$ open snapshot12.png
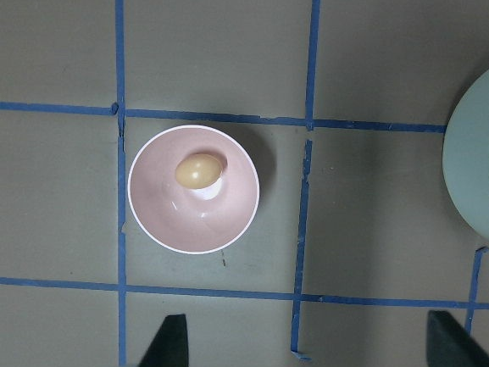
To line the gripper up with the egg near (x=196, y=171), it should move 10.6 cm left and 3.6 cm up.
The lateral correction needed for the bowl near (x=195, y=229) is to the left.
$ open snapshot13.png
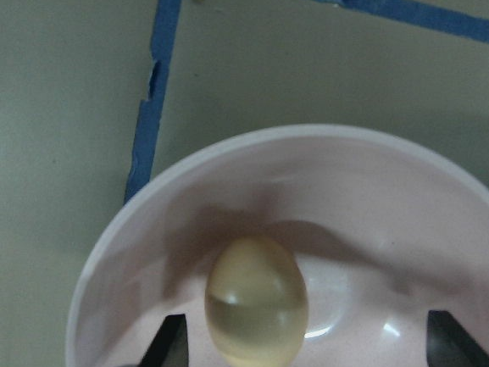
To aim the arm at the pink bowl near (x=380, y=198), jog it 3.0 cm right and 5.1 cm up.
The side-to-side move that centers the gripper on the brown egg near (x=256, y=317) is 1.9 cm left.
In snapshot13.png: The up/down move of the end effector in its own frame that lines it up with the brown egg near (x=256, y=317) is 0.8 cm up.
